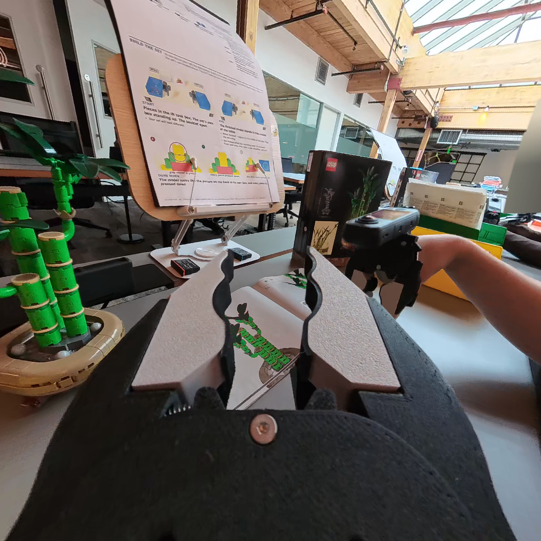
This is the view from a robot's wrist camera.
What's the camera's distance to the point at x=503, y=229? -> About 79.1 centimeters.
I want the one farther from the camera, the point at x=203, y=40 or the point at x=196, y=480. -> The point at x=203, y=40.
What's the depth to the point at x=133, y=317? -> About 33.3 centimeters.
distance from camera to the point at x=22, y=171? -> About 102.6 centimeters.
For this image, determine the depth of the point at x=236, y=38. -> About 49.4 centimeters.
